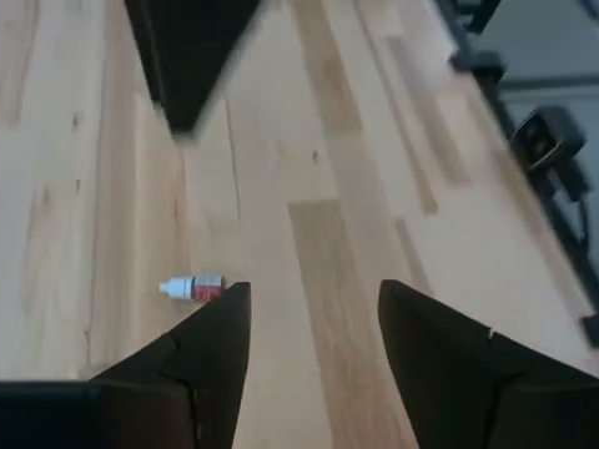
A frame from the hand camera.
Ranking the spot at <527, 176> and the spot at <421, 334> by distance from the camera, which comes out farther?
The spot at <527, 176>.
